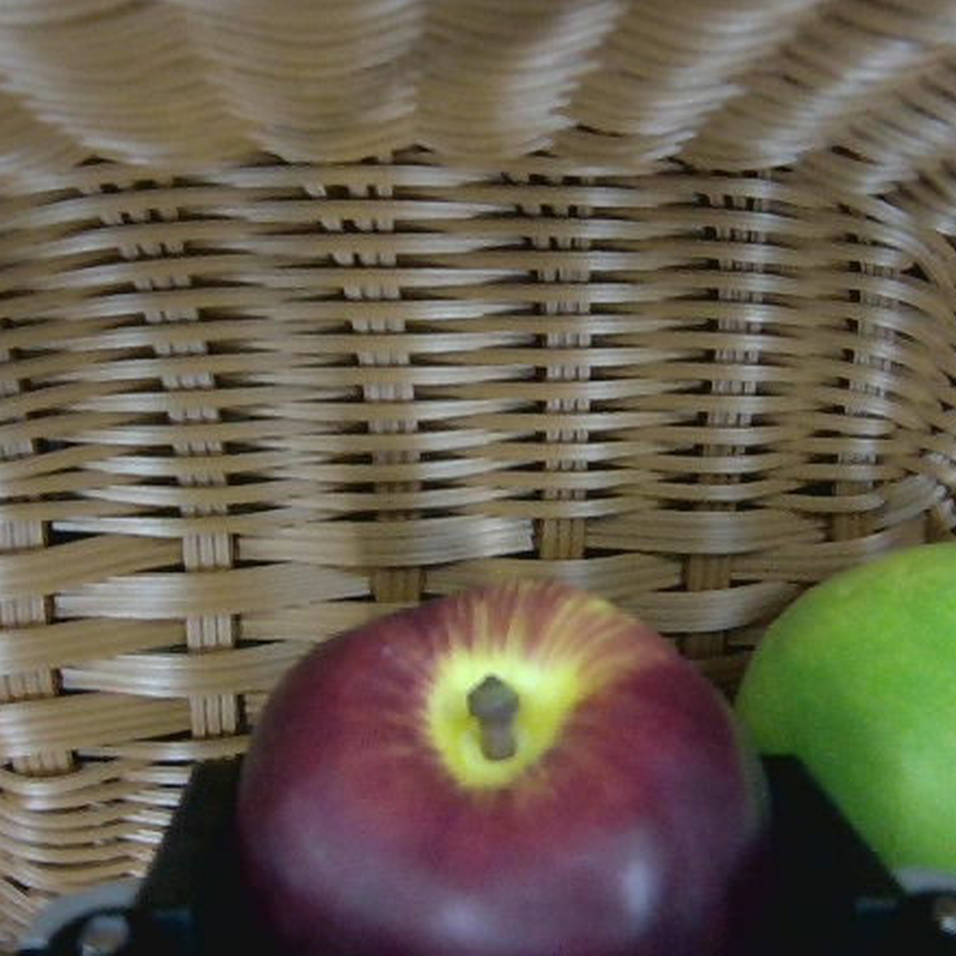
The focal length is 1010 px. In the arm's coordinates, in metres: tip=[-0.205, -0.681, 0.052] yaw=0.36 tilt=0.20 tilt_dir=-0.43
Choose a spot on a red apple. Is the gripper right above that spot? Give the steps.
Red apple: at (493, 771)
Going straight down, the gripper lands at: (451, 683)
Gap right in the picture ≈ -0.006 m, ignoring height (the point only appears right of the landing spot because of the viewpoint)
Gap up in the picture ≈ 0.025 m, ignoring height (the point only appears below the landing spot because of the viewpoint)
Picture right, in the arm's axes = (cos(yaw), sin(yaw)) = (cos(0.36), sin(0.36)) = (0.936, 0.352)
Picture up, in the arm's axes = (-sin(yaw), cos(yaw)) = (-0.352, 0.936)
Move = gap right × picture right + gap up × picture up = -0.006 × (0.936, 0.352) + 0.025 × (-0.352, 0.936) = (-0.014, 0.021) m
Target = tip + move = (-0.205, -0.681) + (-0.014, 0.021) = (-0.219, -0.660) m
Length of the move = √((-0.014)² + 0.021²) = 0.025 m
Lined up (within 0.02 m)? 0.025 ≥ 0.02, so no
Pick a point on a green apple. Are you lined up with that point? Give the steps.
Green apple: at (933, 682)
Going straight down, the gripper lands at: (451, 683)
Gap right in the picture ≈ 0.070 m
Gap up in the picture ≈ 0.018 m
Picture right, in the arm's axes = (cos(yaw), sin(yaw)) = (cos(0.36), sin(0.36)) = (0.936, 0.352)
Picture up, in the arm's axes = (-sin(yaw), cos(yaw)) = (-0.352, 0.936)
Move = gap right × picture right + gap up × picture up = 0.070 × (0.936, 0.352) + 0.018 × (-0.352, 0.936) = (0.059, 0.041) m
Target = tip + move = (-0.205, -0.681) + (0.059, 0.041) = (-0.146, -0.640) m
Length of the move = √(0.059² + 0.041²) = 0.072 m
Lined up (within 0.02 m)? 0.072 ≥ 0.02, so no
